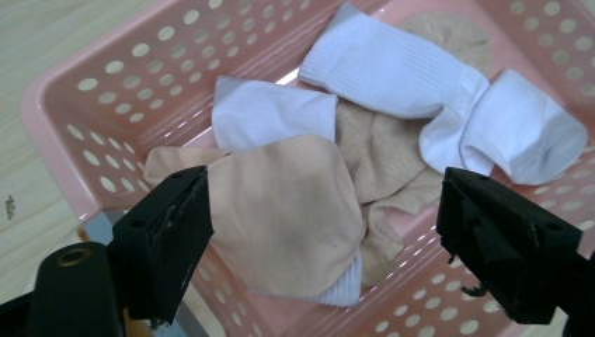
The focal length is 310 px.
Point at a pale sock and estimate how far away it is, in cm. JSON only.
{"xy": [265, 113], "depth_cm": 20.3}
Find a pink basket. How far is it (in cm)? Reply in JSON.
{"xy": [121, 101], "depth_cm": 17.0}
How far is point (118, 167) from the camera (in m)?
0.159
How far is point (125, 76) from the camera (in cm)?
15.8
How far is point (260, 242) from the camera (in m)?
0.167
